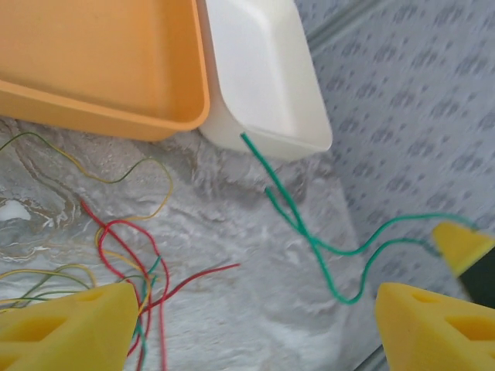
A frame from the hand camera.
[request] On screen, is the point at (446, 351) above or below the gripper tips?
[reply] below
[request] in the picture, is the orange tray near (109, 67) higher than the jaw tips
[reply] yes
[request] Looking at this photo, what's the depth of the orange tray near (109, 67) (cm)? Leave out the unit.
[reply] 34.9
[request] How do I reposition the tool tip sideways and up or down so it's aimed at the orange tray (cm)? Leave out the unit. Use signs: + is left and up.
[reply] 16.9, 4.5
